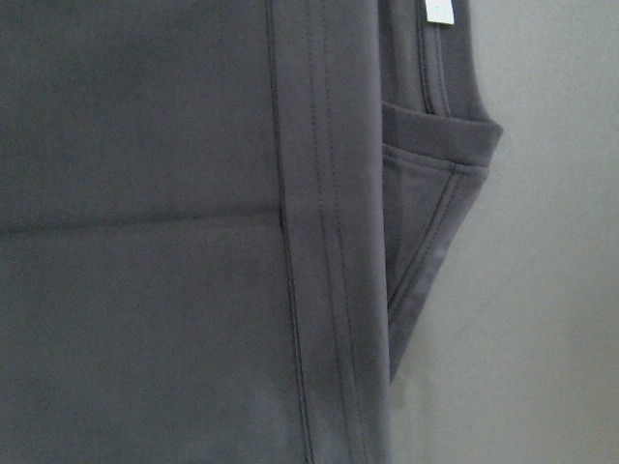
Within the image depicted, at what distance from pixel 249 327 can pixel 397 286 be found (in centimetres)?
6.7

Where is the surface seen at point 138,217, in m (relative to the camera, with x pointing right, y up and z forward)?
(-0.075, 0.006, 0.194)

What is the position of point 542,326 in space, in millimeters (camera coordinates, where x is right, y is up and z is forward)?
(102, -42, 198)

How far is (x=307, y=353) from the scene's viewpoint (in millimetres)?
192

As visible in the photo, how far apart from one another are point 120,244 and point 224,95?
0.259 ft

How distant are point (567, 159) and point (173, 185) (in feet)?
0.571

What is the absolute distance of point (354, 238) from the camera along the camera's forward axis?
0.192m

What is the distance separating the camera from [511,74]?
0.197 metres

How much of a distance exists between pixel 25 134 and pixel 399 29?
0.165m

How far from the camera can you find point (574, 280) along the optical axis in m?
0.199

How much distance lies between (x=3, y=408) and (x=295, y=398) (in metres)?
0.125

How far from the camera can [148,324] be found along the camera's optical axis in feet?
0.637

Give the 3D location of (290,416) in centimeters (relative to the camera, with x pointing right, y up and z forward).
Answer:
(-0.9, -8.0, 19.3)

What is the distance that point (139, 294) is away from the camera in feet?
0.636

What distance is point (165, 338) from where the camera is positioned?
0.638 ft

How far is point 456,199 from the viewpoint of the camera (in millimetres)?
194

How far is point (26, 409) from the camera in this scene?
191mm

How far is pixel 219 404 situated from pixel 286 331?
0.043 m
